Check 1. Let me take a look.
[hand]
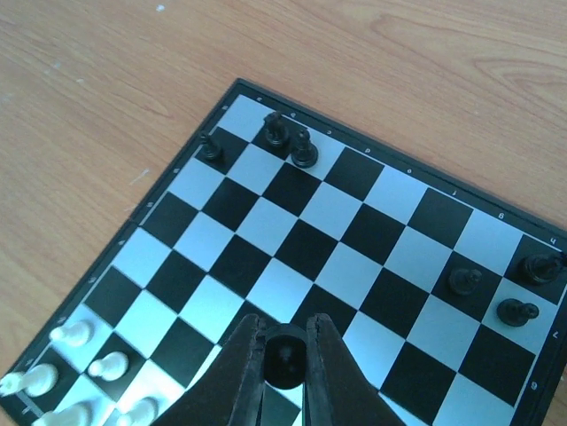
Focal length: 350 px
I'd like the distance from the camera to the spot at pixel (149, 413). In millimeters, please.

201

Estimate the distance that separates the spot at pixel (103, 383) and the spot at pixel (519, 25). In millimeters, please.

412

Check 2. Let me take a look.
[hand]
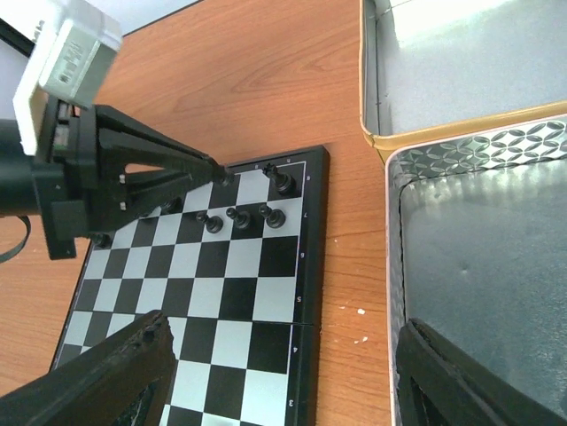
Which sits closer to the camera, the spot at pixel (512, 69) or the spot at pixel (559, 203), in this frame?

spot at pixel (559, 203)

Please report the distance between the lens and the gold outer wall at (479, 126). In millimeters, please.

190

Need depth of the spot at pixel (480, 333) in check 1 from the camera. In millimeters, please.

198

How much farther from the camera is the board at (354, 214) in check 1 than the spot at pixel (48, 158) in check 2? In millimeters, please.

62

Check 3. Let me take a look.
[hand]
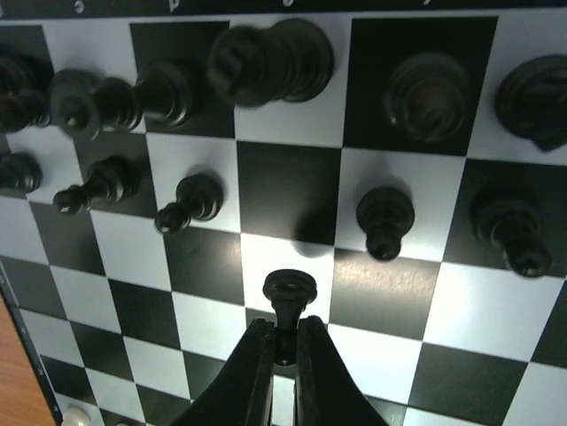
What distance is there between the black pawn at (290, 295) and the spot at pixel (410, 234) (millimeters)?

39

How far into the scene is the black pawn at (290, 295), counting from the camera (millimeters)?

98

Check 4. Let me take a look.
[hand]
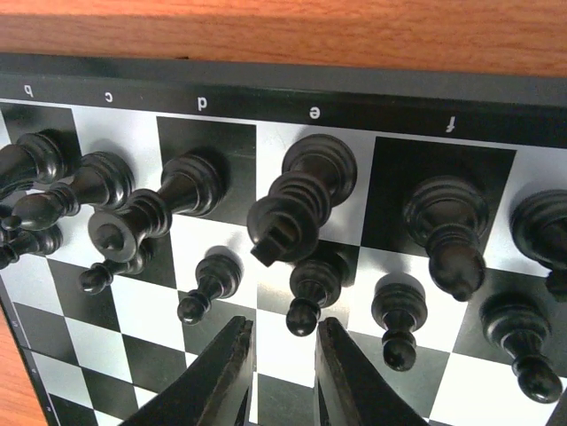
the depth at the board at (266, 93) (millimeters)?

89

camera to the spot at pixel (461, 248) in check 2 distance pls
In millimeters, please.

216

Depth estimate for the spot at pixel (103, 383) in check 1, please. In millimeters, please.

215

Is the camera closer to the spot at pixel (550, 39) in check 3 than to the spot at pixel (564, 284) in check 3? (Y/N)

Y

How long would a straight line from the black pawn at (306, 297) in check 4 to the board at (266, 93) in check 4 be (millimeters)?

56

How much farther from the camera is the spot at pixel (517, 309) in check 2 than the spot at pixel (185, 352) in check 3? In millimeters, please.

39

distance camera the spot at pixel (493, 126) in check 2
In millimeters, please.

188

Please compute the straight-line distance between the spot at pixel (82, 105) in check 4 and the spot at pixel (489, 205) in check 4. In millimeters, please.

120

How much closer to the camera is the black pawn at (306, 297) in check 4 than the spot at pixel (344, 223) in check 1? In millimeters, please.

134

